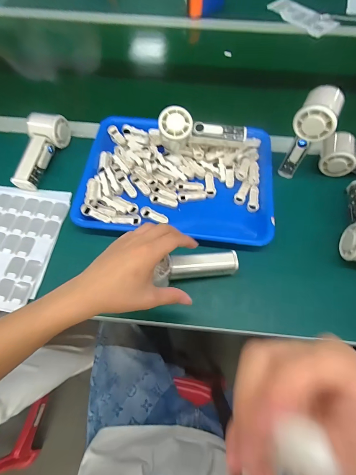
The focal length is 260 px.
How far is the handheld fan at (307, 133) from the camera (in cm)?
42.8
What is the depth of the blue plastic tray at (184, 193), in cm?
46.7
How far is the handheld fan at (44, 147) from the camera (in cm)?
47.9
